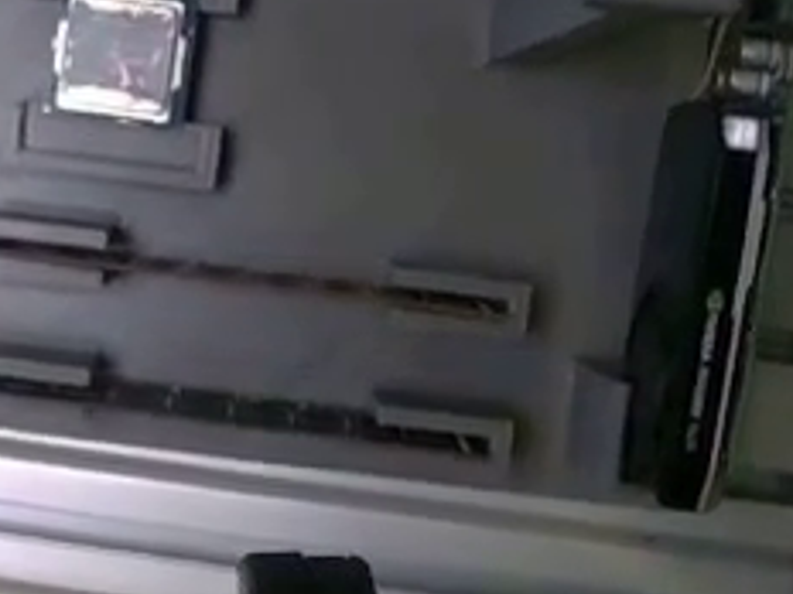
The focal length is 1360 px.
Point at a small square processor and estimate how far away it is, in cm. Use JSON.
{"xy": [121, 56], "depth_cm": 35.7}
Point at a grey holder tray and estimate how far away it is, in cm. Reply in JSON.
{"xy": [364, 267], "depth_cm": 36.8}
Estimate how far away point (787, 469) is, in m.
0.38
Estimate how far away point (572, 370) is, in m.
0.37
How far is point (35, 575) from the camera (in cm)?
37.8
